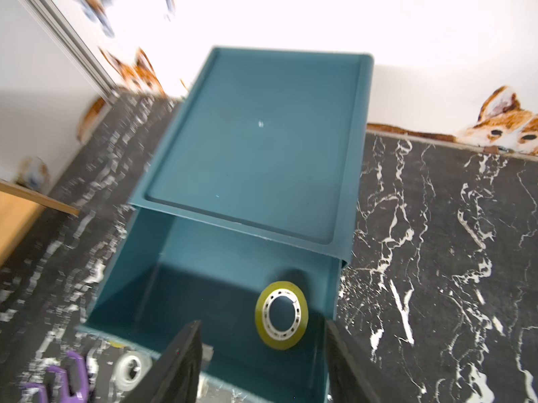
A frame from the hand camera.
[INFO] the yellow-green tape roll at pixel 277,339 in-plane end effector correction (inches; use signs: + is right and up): (+0.4, -3.6)
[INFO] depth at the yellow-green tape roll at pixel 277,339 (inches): 7.5
